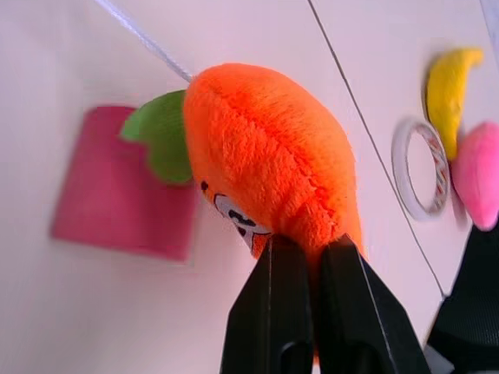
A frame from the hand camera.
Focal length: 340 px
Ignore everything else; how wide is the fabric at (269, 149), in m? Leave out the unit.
0.046

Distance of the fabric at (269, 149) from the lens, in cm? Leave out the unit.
8.0

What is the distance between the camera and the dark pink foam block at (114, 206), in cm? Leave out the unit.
14.1

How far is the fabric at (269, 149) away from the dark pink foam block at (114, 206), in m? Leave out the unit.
0.090

